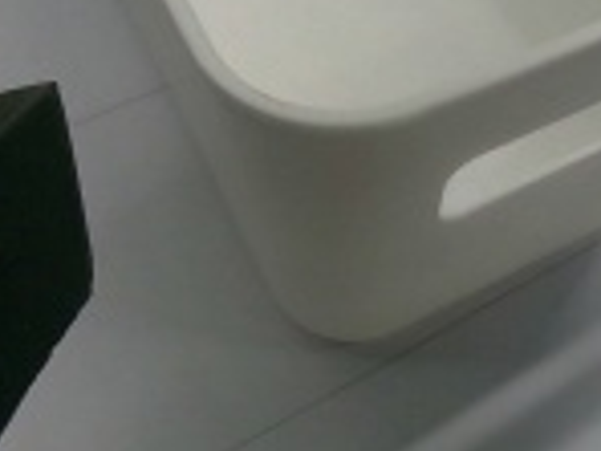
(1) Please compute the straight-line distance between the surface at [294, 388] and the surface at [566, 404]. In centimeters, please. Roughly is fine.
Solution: Close to 6 centimeters.
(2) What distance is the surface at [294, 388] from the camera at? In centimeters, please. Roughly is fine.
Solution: I'd estimate 19 centimeters.
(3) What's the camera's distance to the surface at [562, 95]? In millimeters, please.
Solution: 123 millimeters or so.
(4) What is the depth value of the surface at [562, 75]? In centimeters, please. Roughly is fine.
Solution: 12 centimeters or so.
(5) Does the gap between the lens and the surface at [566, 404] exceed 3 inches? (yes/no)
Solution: Yes
